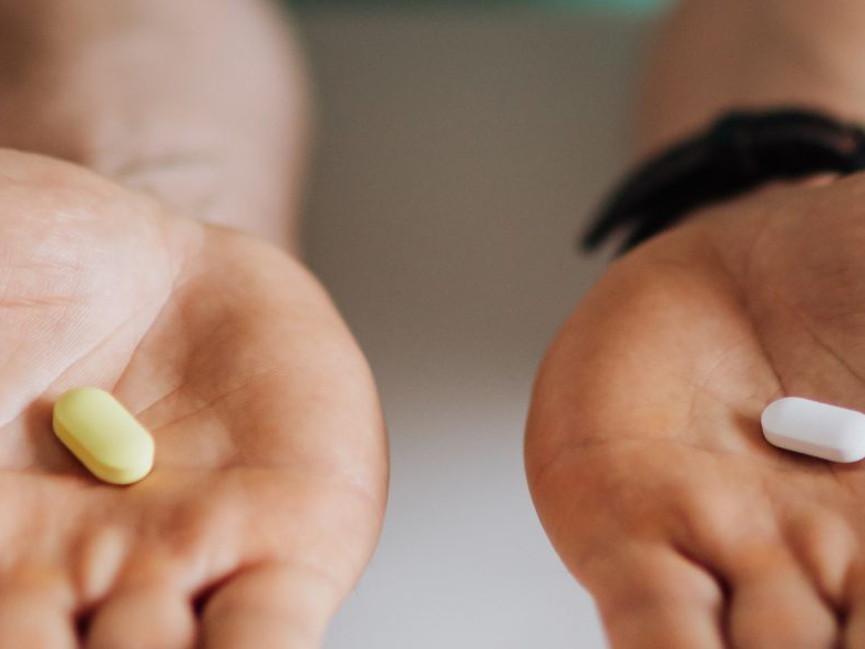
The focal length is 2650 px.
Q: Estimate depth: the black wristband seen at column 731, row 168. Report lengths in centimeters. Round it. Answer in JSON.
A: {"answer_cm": 43}
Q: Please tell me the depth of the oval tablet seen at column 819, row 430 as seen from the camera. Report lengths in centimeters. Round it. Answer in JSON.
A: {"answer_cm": 37}
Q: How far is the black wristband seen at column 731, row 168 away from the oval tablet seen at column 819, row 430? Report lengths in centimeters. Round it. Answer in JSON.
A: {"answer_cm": 7}
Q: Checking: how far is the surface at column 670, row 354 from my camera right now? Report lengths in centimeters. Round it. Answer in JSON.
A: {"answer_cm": 38}
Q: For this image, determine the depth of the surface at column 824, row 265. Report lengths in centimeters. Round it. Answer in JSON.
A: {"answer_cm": 39}
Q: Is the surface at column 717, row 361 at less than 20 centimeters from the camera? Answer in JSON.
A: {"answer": false}
